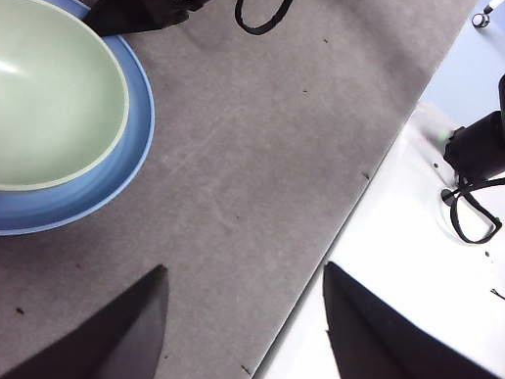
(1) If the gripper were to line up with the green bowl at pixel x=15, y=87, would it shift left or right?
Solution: Left
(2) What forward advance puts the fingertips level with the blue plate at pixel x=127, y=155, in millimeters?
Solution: 191 millimeters
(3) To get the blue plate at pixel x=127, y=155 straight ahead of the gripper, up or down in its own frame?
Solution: Down
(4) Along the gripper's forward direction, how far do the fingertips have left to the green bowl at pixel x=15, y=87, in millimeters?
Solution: 202 millimeters
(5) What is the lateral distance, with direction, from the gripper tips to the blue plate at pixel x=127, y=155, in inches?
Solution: 3.3 inches left
